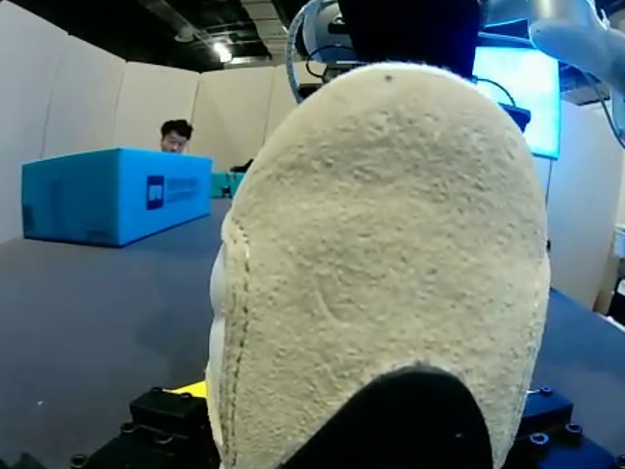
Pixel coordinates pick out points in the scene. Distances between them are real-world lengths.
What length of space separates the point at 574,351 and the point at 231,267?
0.269 m

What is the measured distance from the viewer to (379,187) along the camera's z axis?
0.050m

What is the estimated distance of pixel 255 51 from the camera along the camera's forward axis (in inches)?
180.45

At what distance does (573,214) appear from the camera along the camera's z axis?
69.28 inches

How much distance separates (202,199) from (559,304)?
71.0 cm

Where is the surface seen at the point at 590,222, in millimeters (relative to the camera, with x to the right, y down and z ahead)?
(2317, -175, 1714)

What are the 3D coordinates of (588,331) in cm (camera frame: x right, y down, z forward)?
(27.6, 9.2, 19.2)

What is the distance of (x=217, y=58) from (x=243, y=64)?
0.517 metres

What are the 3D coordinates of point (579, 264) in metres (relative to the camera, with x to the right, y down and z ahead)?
(2.250, 0.203, 1.788)

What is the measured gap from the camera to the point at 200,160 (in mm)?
625

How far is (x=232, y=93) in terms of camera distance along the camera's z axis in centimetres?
248.6

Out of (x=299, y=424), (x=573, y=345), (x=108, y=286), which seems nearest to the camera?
(x=299, y=424)

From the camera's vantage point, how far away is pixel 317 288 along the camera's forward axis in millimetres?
49

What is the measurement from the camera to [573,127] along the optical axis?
165.5 cm

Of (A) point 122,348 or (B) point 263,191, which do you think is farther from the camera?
(A) point 122,348

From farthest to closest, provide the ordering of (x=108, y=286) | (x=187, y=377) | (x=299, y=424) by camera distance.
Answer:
(x=108, y=286) > (x=187, y=377) > (x=299, y=424)

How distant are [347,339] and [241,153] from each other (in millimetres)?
2665

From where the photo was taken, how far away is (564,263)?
1.829 metres

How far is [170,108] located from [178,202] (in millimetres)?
2443

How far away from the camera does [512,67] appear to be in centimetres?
121.2

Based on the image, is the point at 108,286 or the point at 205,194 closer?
the point at 108,286

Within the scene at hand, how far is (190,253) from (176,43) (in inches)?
211.13

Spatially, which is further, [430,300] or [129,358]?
[129,358]
